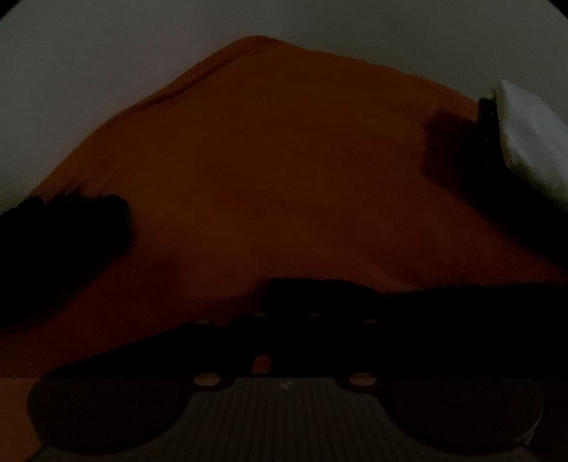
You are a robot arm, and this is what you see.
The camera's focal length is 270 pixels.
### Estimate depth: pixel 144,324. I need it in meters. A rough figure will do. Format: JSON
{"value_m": 0.18}

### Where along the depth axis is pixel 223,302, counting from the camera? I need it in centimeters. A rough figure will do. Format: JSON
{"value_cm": 19}

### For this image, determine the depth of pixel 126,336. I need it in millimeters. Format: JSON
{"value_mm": 169}

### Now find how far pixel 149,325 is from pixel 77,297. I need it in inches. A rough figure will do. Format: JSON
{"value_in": 4}

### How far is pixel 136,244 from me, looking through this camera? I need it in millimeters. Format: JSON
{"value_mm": 218}

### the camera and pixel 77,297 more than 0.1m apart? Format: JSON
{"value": true}

